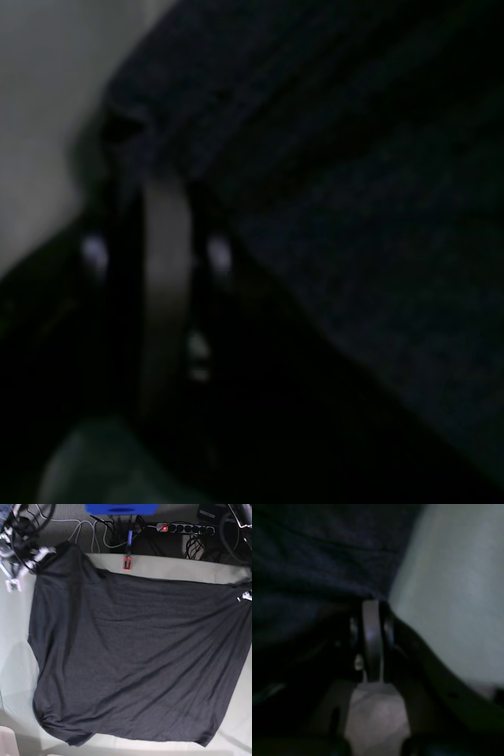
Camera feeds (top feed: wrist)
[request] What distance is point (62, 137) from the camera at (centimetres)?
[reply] 11.2 cm
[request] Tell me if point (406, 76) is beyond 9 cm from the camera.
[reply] yes
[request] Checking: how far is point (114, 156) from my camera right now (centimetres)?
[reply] 10.8 cm
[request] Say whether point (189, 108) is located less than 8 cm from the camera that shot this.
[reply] no
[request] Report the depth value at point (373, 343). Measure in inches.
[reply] 4.7 in
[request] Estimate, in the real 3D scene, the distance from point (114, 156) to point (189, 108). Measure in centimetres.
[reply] 1.8 cm
